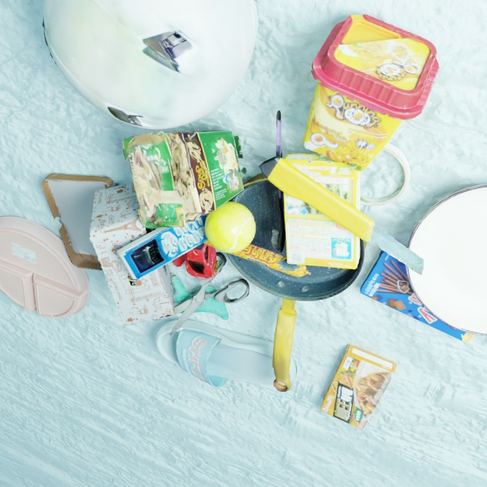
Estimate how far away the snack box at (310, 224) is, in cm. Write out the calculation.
Edges: (321, 155), (321, 266)
True size ~ 13.3 cm
Size in the image = 266 - 155 = 111 px
Focal length ~ 620 px
Distance from the camera = focal length * true size / size in the image = 620 * 13.3 / 111 = 74.3 cm
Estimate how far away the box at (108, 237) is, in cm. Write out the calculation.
Edges: (76, 174), (143, 322)
True size ~ 24.6 cm
Size in the image = sqrt((143 - 76)**2 + (322 - 174)**2) = 162 px
Distance from the camera = focal length * true size / size in the image = 620 * 24.6 / 162 = 94.1 cm
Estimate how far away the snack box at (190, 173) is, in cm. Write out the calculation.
Edges: (131, 179), (242, 179)
True size ~ 13.9 cm
Size in the image = 242 - 131 = 111 px
Distance from the camera = focal length * true size / size in the image = 620 * 13.9 / 111 = 77.6 cm
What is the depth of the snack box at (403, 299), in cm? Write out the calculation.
Edges: (367, 275), (473, 336)
True size ~ 15.9 cm
Size in the image = sqrt((473 - 367)**2 + (336 - 275)**2) = 122 px
Distance from the camera = focal length * true size / size in the image = 620 * 15.9 / 122 = 80.8 cm
